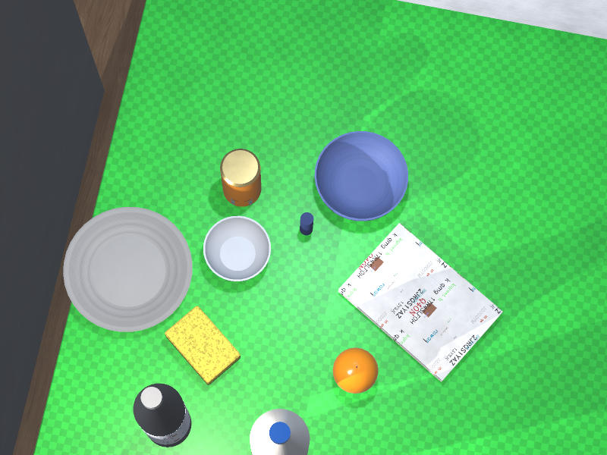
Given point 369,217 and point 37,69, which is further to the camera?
point 37,69

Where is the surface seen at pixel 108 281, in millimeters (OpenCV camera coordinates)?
(-327, 91, 2243)

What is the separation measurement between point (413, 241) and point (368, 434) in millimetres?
333

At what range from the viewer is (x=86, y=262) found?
2247 mm

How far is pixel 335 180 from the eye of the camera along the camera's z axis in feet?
7.54

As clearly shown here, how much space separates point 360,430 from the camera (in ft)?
7.18

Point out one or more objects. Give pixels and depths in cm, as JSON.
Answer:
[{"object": "bottle", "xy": [279, 434], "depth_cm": 187.5}, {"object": "cylinder", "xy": [306, 224], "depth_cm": 221.3}]

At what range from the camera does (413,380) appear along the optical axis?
7.257 feet

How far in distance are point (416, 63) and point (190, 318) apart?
60.8cm

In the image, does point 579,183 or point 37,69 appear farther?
point 37,69

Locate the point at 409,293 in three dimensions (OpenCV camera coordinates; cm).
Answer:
(17.7, 11.1, 223.5)

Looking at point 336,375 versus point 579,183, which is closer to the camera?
point 336,375

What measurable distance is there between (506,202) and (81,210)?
3.956 feet

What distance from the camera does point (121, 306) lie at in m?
2.23

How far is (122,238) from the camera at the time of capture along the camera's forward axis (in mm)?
2264

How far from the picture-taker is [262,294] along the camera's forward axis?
2.25 m

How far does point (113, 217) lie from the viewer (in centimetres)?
226.0

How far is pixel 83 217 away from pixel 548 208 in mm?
1252
